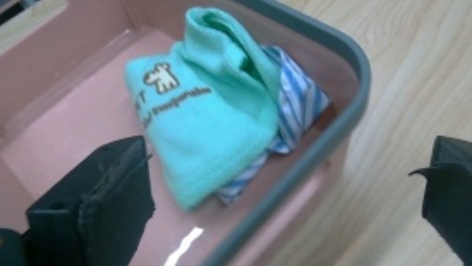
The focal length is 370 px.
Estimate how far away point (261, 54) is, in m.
0.232
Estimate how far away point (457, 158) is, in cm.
8.8
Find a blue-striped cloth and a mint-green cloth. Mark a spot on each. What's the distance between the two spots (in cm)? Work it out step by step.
Blue-striped cloth: pixel (302, 98), depth ≈ 23.0 cm
Mint-green cloth: pixel (203, 88), depth ≈ 24.8 cm
Difference in the image plane ≈ 6.5 cm
Depth difference = 24.8 - 23.0 = 1.8 cm
Total distance = sqrt(difference in the image plane^2 + depth difference^2) = sqrt(6.5^2 + 1.8^2) = 6.7 cm
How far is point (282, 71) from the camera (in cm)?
22.5
